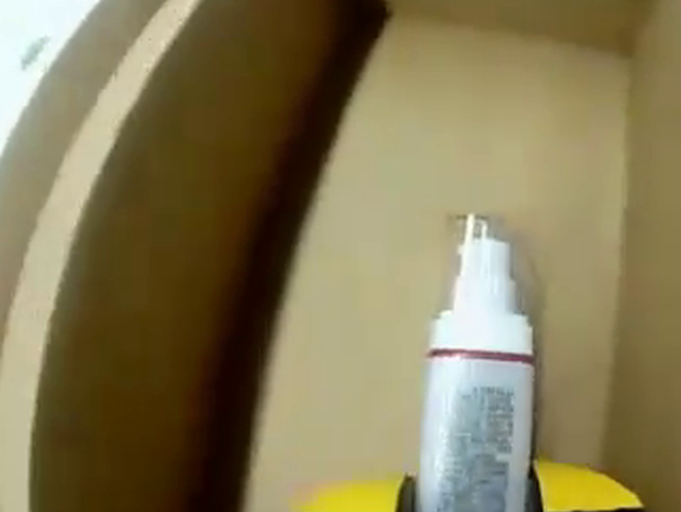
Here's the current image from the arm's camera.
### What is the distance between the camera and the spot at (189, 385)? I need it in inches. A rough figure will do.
6 in.

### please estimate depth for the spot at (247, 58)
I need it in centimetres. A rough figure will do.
15 cm.

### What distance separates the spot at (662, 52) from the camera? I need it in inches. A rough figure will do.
5 in.

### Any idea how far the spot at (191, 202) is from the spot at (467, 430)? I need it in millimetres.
105 mm.

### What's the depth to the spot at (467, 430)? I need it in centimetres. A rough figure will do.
10 cm.

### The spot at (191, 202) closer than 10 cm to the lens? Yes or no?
No.

